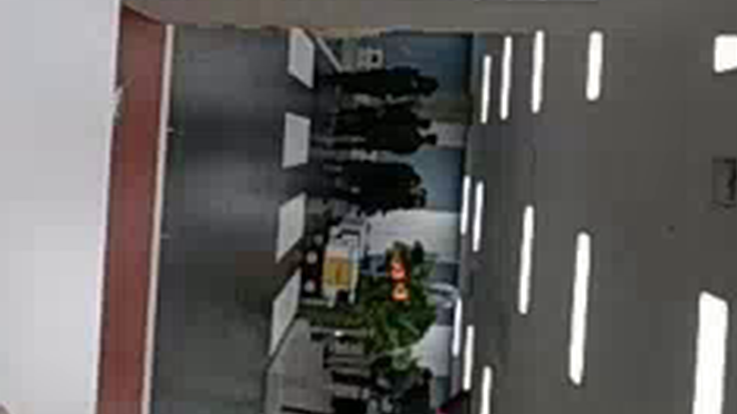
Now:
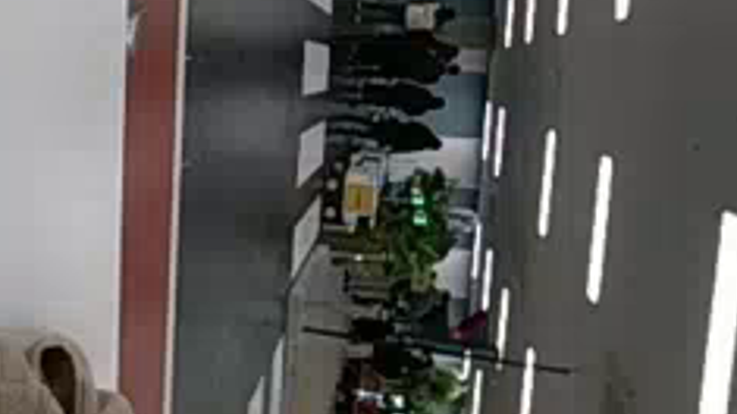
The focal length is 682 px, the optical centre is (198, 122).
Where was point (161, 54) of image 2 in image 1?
[143, 128]
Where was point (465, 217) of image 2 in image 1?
[445, 293]
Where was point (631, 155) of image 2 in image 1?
[608, 233]
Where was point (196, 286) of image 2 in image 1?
[172, 364]
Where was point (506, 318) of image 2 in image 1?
[489, 399]
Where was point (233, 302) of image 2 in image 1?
[211, 380]
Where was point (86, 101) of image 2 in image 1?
[70, 192]
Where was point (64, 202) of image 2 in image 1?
[44, 296]
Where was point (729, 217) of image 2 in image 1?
[707, 299]
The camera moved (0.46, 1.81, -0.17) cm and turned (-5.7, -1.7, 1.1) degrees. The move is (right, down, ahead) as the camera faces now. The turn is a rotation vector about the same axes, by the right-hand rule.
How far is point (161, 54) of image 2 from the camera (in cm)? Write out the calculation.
Same point in image 1: (143, 128)
Lens distortion: small
With the camera's turn undone = (143, 128) rotated by (5.7, 1.7, -1.1) degrees = (163, 61)
Disparity in y = 61 - 54 = 7 px, too small to triangulate
Estimated depth: about 294.9 cm
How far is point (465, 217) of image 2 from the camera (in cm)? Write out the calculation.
Same point in image 1: (445, 293)
Lens distortion: small
With the camera's turn undone = (445, 293) rotated by (5.7, 1.7, -1.1) degrees = (466, 219)
Disparity in y = 219 - 217 = 2 px, too small to triangulate
Estimated depth: about 837.2 cm
